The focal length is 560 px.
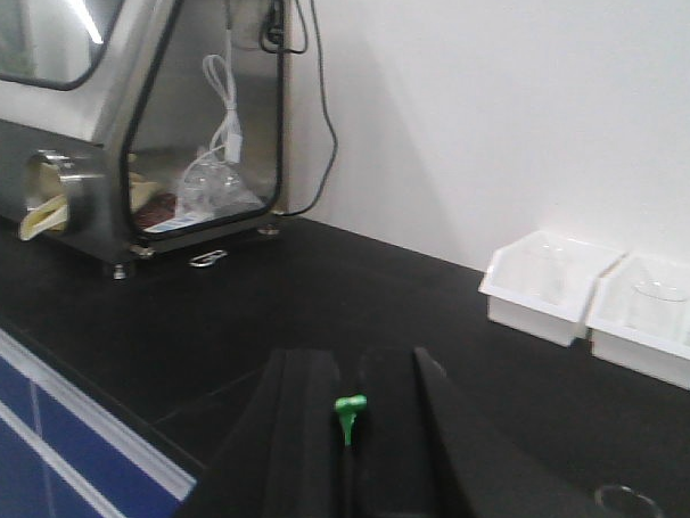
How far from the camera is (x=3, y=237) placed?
111.3 cm

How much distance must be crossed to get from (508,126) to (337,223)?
47.5cm

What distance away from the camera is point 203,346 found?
0.780 m

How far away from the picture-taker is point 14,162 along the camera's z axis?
3.407ft

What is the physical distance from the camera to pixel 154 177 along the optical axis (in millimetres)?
1041

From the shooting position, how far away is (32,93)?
947 millimetres

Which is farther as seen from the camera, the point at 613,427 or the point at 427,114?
the point at 427,114

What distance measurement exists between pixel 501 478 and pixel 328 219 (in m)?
1.298

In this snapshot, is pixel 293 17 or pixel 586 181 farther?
pixel 293 17

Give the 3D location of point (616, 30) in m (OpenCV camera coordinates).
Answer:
(0.437, -0.369, 0.900)

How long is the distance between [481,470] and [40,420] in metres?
0.888

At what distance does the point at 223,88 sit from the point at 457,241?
557mm

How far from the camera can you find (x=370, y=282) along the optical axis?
3.430ft

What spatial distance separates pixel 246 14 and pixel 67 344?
66.7cm

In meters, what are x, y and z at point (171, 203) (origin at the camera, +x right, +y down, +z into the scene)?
(-0.336, -0.108, 1.091)

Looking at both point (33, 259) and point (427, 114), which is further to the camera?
point (427, 114)

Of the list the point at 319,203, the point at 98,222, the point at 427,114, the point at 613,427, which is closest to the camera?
the point at 613,427

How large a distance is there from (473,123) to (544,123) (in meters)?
0.138

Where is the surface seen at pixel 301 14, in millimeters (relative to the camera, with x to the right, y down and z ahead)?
(-98, -550, 1251)

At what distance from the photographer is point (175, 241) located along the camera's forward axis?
3.359 feet

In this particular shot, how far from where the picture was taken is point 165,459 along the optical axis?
0.609 m

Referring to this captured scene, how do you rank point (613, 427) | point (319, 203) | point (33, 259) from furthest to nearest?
point (319, 203) → point (33, 259) → point (613, 427)

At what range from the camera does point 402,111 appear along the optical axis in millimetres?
1174
